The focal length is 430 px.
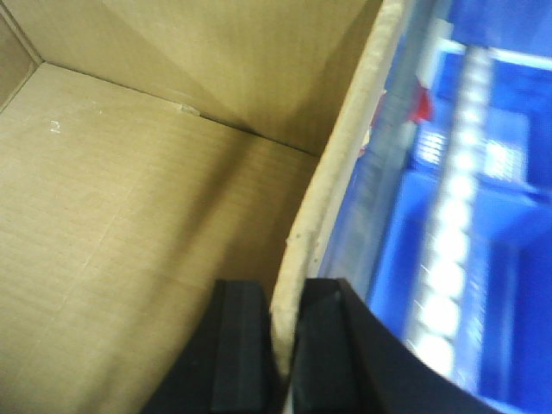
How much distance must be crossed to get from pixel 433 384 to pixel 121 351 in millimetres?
248

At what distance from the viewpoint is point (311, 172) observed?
33.9cm

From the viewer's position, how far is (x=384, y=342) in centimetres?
8.2

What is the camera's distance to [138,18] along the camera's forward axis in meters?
0.288

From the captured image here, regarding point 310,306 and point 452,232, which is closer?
point 310,306

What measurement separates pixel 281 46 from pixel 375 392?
20.7 centimetres

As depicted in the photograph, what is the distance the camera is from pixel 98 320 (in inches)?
10.93

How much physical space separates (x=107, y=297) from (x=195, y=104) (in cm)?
15.6

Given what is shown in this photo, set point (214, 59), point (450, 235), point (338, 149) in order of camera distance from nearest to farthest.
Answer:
point (338, 149), point (214, 59), point (450, 235)

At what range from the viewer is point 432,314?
0.363 meters

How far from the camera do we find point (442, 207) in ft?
1.392

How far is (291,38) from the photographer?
9.17 inches

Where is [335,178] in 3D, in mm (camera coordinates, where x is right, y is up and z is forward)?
(17, 4, 121)

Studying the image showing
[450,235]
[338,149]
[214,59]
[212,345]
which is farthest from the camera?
[450,235]

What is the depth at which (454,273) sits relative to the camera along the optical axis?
38.8cm

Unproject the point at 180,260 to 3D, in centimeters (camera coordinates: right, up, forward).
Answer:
(-6.5, -4.8, 29.5)

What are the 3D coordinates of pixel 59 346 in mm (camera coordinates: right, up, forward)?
(-138, -98, 274)

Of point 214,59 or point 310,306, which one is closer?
point 310,306

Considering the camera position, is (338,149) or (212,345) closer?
(212,345)

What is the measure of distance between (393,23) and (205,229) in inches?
7.83

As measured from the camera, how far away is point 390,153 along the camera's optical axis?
0.435 meters

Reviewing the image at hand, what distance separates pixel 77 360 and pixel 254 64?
21.6cm

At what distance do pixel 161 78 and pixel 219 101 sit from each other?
50mm
